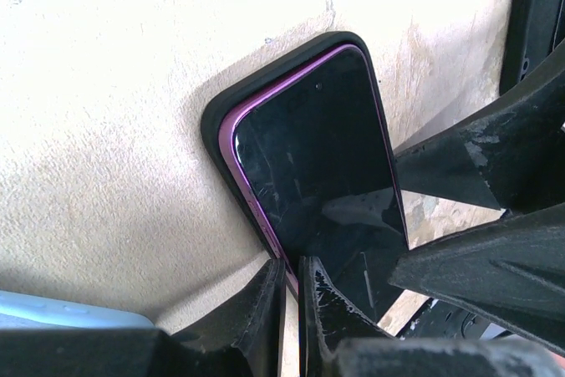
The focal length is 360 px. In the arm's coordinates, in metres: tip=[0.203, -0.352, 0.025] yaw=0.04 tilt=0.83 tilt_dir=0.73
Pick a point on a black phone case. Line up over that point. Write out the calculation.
Black phone case: at (330, 39)
Where the gripper would land: (269, 249)
Gap right in the image ≈ 0.024 m
Gap up in the image ≈ 0.087 m
Image right, in the arm's axes = (cos(yaw), sin(yaw)) = (cos(0.04), sin(0.04)) = (0.999, 0.040)
Image up, in the arm's axes = (-sin(yaw), cos(yaw)) = (-0.040, 0.999)
Move = gap right × image right + gap up × image up = 0.024 × (0.999, 0.040) + 0.087 × (-0.040, 0.999) = (0.020, 0.088) m
New position = tip + move = (0.203, -0.352) + (0.020, 0.088) = (0.223, -0.264) m
Length of the move = √(0.020² + 0.088²) = 0.090 m
Already lined up (within 0.02 m)? 0.090 ≥ 0.02, so no
